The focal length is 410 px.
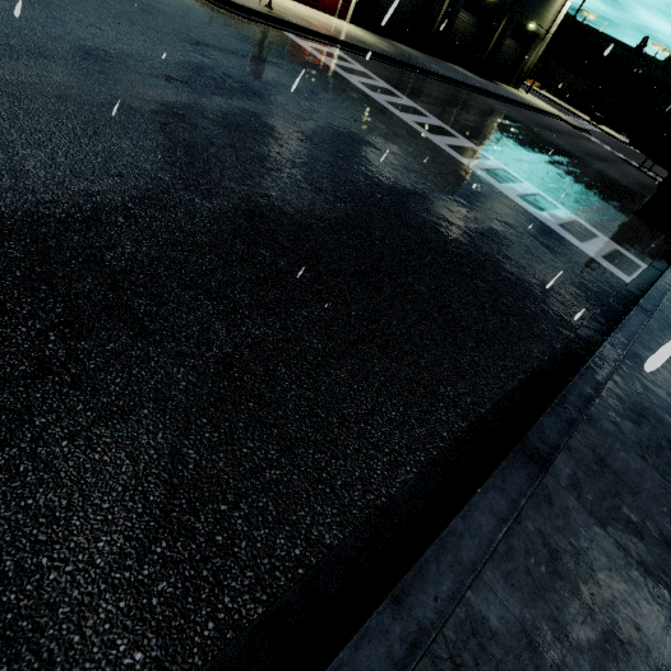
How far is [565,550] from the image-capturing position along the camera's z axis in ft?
10.3

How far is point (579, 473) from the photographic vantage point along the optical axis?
3787 millimetres

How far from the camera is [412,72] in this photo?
808 inches

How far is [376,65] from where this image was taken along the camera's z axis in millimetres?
17776

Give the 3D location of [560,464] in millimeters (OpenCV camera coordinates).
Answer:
(2129, 1219, 3777)

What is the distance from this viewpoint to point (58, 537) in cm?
232

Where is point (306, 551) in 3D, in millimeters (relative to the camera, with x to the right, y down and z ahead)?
(-183, 1415, 2718)

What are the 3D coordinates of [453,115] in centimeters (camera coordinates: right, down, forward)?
(488, -908, 1642)

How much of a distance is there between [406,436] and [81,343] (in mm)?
2752

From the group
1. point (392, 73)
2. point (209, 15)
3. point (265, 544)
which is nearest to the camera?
point (265, 544)

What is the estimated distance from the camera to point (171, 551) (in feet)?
8.07

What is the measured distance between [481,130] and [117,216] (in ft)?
53.6

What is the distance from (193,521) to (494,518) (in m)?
2.15

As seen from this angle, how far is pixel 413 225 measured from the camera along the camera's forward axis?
708 centimetres

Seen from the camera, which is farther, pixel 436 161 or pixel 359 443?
pixel 436 161

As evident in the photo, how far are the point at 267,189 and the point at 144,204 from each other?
1.87m

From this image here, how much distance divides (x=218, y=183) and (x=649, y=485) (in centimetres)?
620

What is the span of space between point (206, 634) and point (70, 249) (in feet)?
10.9

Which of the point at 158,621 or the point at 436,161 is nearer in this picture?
the point at 158,621

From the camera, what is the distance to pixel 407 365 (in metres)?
4.39

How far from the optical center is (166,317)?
3659mm

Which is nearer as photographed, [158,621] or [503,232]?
[158,621]

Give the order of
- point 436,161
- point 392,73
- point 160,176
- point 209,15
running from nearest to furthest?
point 160,176
point 436,161
point 209,15
point 392,73
